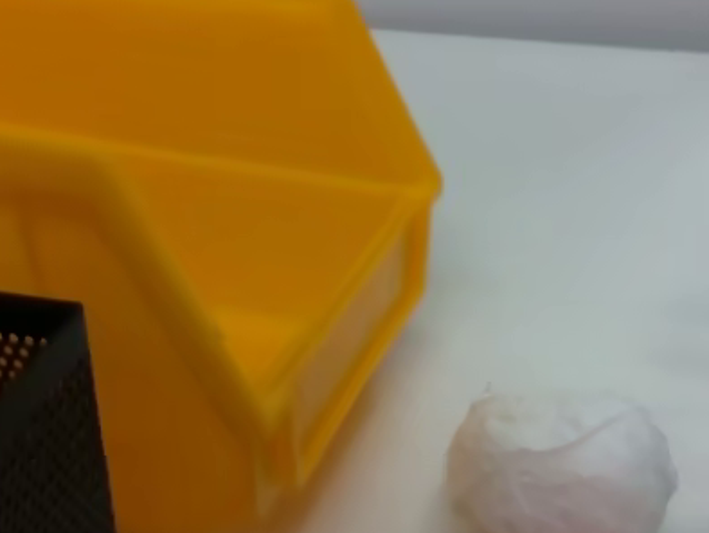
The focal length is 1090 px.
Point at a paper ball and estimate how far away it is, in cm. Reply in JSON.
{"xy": [567, 478], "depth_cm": 26.4}
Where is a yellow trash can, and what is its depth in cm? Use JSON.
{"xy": [179, 150], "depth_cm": 36.8}
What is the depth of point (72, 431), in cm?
19.5
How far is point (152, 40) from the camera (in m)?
0.353
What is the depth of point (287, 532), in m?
0.300
